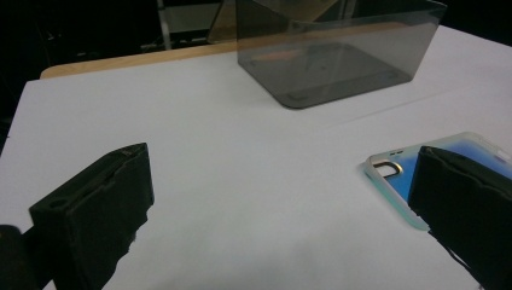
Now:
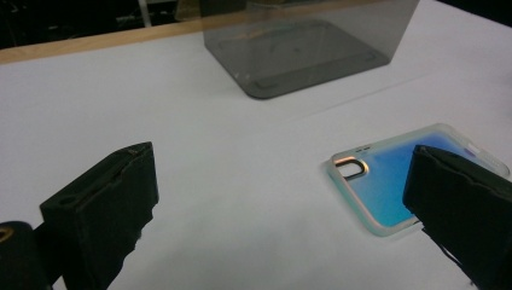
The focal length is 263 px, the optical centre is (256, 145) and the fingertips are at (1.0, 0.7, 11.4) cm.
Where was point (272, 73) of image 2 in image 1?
[305, 85]
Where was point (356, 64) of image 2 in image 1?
[381, 81]
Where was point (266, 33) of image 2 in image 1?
[297, 52]
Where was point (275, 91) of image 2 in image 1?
[308, 102]
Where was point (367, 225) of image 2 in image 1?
[409, 219]
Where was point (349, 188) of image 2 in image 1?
[388, 186]
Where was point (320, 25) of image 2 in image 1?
[343, 48]
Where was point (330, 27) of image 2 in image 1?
[352, 49]
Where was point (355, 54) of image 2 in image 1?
[379, 72]
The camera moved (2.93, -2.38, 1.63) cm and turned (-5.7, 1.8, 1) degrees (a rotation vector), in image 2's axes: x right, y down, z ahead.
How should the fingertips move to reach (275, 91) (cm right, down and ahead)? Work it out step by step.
Match in image 1: (308, 102)
Lens distortion: small
Corrected for the turn = (308, 102) rotated by (5.7, -1.8, -1) degrees = (299, 74)
Disparity in x = 299 - 275 = 24 px
Pixels from centre = 299 - 256 = 43 px
Depth = (focal length × move right - pixels from centre × move ahead) / disparity = (263 × 2.93 - 43 × 1.63) / 24 = (770.59 - 70.09) / 24 = 700.5 / 24 = 29.2 cm
Right of the camera = (x - centre x) × depth / focal length = (275 - 256) × 29.2 / 263 = 2.1 cm
Down from the camera = (y - centre y) × depth / focal length = (91 - 145) × 29.2 / 263 = -6.0 cm
Offset = (right, down, depth) - fingertips = (2.1, -6.0, 29.2) - (1.0, 0.7, 11.4) = (1.1, -6.7, 17.8) cm
Is that point where the fingertips would close? no
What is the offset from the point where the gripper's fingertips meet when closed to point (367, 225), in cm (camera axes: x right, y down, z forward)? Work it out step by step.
Match in image 1: (409, 219)
Lens distortion: small
Corrected for the turn = (409, 219) rotated by (5.7, -1.8, -1) degrees = (396, 188)
Disparity in y = 188 - 225 = -37 px
Pixels from centre = 188 - 145 = 43 px
Depth = (focal length × move down - pixels from centre × move ahead) / disparity = (263 × (-2.38) - 43 × 1.63) / (-37) = (-625.94 - 70.09) / (-37) = -696.03 / (-37) = 18.8 cm
Right of the camera = (x - centre x) × depth / focal length = (367 - 256) × 18.8 / 263 = 7.9 cm
Down from the camera = (y - centre y) × depth / focal length = (225 - 145) × 18.8 / 263 = 5.7 cm
Offset = (right, down, depth) - fingertips = (7.9, 5.7, 18.8) - (1.0, 0.7, 11.4) = (6.9, 5.0, 7.4) cm
Is that point where the fingertips would close? no
